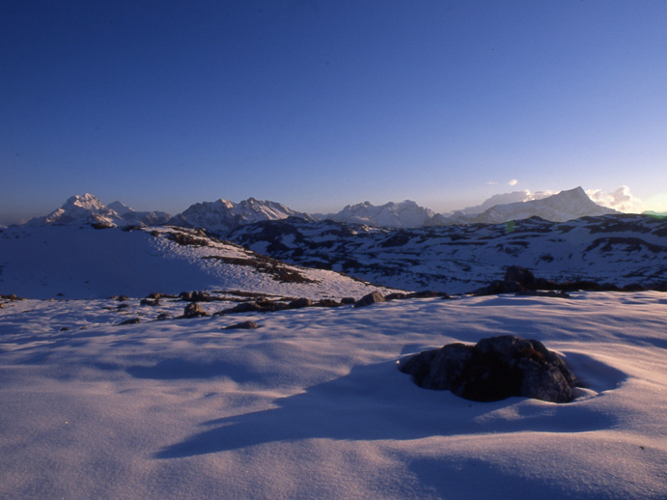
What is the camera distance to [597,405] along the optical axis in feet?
11.0

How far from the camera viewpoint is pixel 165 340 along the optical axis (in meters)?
7.37

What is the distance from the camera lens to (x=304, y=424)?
3.37m

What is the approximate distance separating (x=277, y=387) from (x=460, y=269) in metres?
51.8

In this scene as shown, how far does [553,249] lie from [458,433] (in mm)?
71778

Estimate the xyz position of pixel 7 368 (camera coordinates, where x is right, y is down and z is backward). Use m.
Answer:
(-5.13, 1.87, -5.49)

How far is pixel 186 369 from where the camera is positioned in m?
5.41

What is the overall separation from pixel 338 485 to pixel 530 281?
14.3 m

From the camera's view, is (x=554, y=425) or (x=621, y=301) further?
(x=621, y=301)

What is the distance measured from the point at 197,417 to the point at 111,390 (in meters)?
1.67

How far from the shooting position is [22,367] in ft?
18.2

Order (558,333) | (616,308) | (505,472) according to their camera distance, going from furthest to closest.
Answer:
(616,308) > (558,333) > (505,472)

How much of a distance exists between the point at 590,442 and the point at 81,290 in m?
29.6

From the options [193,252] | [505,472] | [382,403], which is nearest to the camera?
[505,472]

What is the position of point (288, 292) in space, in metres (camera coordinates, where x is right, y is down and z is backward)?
(-3.41, 3.29, -25.85)

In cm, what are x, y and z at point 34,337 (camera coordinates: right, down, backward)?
(-793, 233, -923)

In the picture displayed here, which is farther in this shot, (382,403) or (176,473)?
(382,403)

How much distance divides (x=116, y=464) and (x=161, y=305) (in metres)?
14.3

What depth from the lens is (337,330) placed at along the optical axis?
7.54m

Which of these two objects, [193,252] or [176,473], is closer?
[176,473]

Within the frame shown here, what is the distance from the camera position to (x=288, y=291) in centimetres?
2612

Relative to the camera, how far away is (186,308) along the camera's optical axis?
11976 mm

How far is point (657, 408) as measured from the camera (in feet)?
10.4
